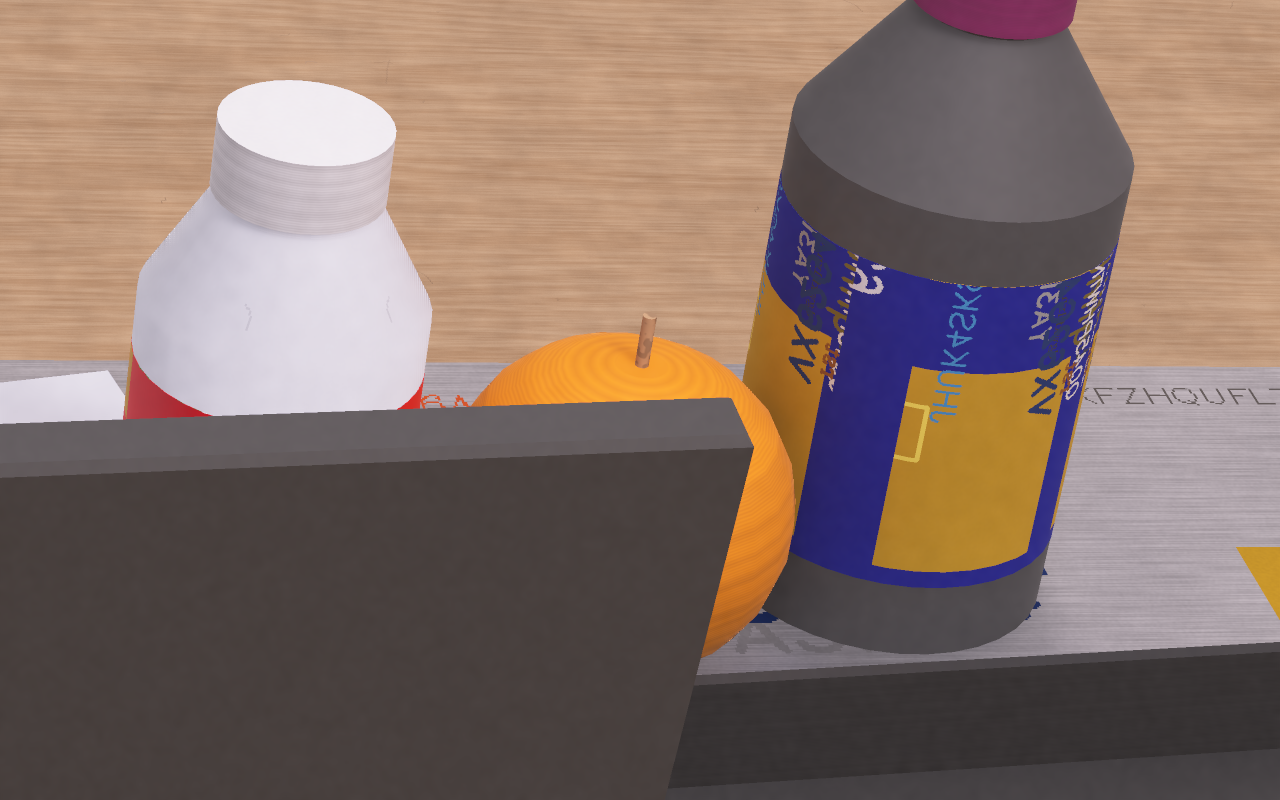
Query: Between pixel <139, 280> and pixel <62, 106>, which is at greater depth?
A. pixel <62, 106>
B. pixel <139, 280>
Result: A.
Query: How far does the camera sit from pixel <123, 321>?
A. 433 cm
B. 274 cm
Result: B.
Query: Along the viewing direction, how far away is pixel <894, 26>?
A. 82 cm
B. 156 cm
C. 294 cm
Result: A.
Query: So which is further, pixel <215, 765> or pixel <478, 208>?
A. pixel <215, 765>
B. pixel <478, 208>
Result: B.
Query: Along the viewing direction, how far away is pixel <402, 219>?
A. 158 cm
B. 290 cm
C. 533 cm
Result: B.
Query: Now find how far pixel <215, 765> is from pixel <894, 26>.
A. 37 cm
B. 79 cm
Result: A.
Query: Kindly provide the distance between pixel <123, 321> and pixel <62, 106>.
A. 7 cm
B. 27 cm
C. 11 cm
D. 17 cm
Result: B.
